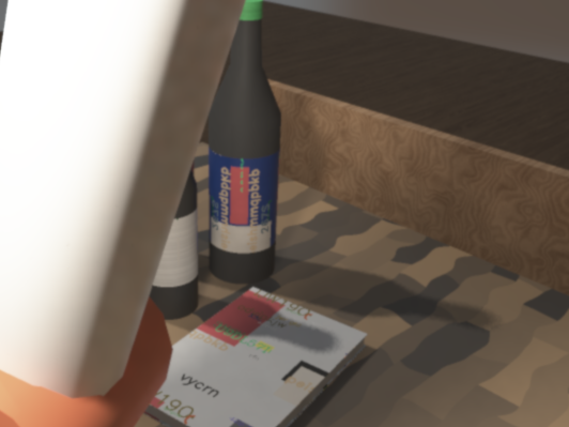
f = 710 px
How far off is the bottle at (244,161) from whoever took this picture in mm? Roughly is fine. Reply in plain English.
Relative to the camera, the bottle at (244,161) sits at a depth of 719 millimetres.

How far off is the surface at (230,219) from whoever took this picture in mm? Roughly is fine. Reply in plain English.
Relative to the camera, the surface at (230,219) sits at a depth of 751 millimetres.

How far off is the book at (250,375) from whoever took this picture in mm? Roughly is fine. Reply in plain English.
Relative to the camera, the book at (250,375) sits at a depth of 625 millimetres.

